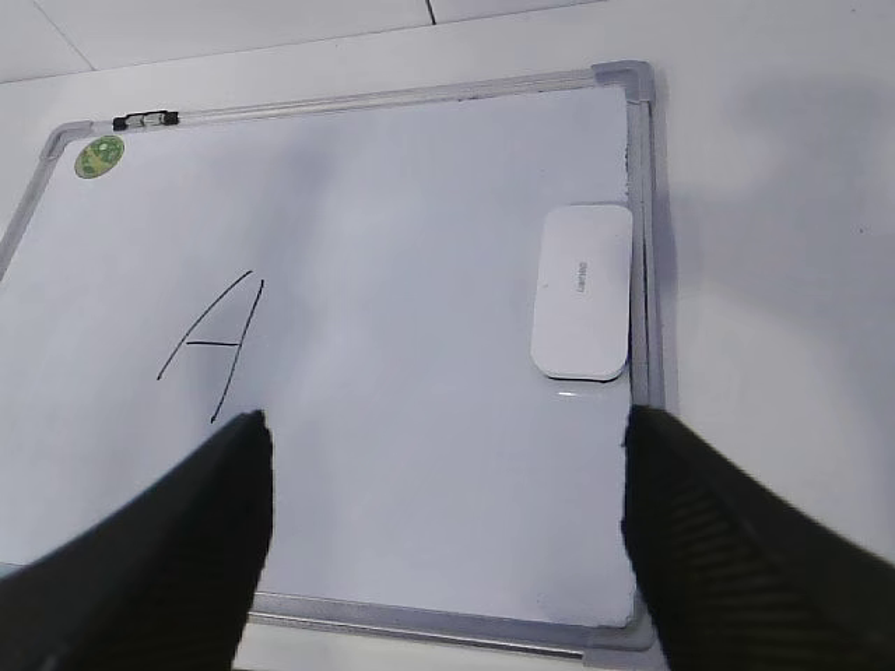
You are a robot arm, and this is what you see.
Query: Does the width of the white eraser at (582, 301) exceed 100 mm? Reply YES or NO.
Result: NO
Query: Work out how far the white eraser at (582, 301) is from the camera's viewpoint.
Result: 449 mm
